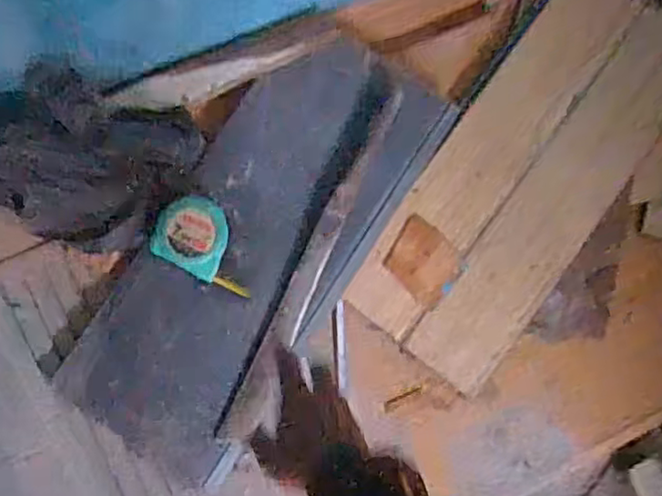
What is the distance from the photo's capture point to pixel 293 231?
71.5 centimetres

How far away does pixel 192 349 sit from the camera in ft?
2.314

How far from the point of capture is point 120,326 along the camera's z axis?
692 mm

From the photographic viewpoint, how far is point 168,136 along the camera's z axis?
69.9 cm

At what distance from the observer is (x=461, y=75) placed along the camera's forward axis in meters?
0.759

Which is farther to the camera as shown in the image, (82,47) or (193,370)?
(193,370)

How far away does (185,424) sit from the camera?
695 mm

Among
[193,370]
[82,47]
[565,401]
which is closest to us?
[82,47]

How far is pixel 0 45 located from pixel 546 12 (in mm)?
578

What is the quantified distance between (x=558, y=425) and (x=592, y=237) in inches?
8.55

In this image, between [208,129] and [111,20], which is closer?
[111,20]

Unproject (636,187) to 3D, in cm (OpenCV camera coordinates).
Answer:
(33.6, -6.6, 77.8)

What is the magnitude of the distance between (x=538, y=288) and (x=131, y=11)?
53.0 cm

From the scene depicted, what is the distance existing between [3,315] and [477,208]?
531 mm

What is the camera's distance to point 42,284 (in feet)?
2.194

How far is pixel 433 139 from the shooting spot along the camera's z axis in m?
0.765

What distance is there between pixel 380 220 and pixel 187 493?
362 millimetres

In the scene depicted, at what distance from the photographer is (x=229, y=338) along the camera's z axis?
2.323 feet

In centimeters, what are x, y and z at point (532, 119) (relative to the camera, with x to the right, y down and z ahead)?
(22.2, -14.3, 76.8)

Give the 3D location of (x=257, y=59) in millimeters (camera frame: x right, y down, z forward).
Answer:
(-81, -206, 717)

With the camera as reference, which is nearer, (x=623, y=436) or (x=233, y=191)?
(x=233, y=191)

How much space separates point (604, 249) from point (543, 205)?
8.1 cm

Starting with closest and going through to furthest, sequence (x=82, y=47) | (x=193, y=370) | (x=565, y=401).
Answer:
(x=82, y=47), (x=193, y=370), (x=565, y=401)
